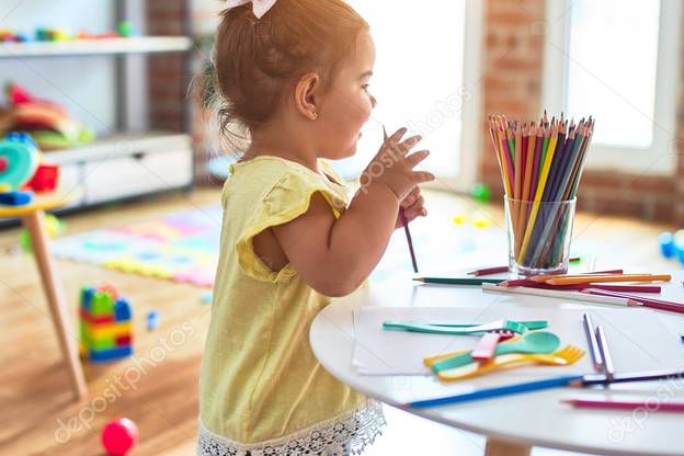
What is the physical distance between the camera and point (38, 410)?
81.1 inches

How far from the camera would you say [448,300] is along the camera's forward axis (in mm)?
1084

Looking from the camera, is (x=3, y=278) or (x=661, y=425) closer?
(x=661, y=425)

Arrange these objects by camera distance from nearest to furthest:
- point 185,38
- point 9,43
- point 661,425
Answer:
point 661,425 < point 9,43 < point 185,38

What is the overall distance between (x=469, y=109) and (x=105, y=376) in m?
2.58

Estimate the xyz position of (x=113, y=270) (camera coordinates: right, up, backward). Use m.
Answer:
(-0.71, -0.13, -3.16)

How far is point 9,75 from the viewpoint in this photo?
393 centimetres

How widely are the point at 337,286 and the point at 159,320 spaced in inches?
68.5

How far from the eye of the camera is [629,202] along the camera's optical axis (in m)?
4.08

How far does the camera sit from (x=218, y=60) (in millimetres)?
1106

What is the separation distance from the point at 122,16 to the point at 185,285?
190cm

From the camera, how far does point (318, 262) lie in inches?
38.8

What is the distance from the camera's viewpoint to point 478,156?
444 centimetres

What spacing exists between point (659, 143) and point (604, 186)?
28cm

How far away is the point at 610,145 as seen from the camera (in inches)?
162

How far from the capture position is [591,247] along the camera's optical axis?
3.47 m

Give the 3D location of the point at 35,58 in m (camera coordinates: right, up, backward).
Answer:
(-1.23, 0.68, -4.04)

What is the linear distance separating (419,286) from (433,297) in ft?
0.18

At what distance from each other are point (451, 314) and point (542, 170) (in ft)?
0.66

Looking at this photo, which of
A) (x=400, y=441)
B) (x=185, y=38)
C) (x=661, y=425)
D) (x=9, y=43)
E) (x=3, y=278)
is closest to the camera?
(x=661, y=425)

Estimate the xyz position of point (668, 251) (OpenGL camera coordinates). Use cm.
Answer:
(108, -8, -336)

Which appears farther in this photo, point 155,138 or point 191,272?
point 155,138
